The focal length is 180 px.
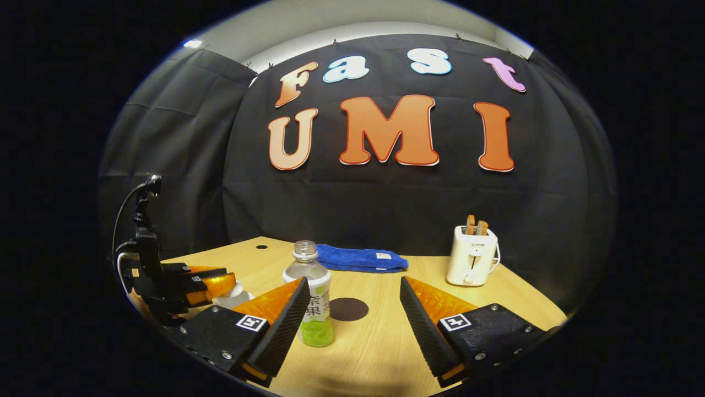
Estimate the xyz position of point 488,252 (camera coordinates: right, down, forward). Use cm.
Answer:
(31.5, 13.2, 30.9)

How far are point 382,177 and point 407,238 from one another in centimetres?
24.9

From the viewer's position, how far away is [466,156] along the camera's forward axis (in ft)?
1.526

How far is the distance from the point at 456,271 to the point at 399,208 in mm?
291

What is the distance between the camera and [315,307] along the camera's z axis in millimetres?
177

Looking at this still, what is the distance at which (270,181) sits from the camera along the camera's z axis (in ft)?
2.359

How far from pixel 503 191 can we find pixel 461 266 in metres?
0.335

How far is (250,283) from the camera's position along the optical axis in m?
0.365

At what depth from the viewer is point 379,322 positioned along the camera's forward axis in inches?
10.51

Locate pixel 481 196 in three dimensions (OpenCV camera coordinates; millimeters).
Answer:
(418, -26, 467)

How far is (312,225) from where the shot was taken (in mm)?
677

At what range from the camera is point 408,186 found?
0.545 meters

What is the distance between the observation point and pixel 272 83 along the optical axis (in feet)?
2.344

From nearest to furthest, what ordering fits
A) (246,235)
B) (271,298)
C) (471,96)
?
(271,298), (471,96), (246,235)

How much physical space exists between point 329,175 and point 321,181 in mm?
42

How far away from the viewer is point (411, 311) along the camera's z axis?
96mm

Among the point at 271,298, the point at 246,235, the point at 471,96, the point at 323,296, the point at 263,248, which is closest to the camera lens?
the point at 271,298

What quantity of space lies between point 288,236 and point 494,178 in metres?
0.841

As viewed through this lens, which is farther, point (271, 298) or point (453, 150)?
point (453, 150)

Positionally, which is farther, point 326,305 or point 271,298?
point 326,305

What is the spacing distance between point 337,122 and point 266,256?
0.619 m

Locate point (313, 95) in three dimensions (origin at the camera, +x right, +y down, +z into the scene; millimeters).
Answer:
(-180, -536, 628)
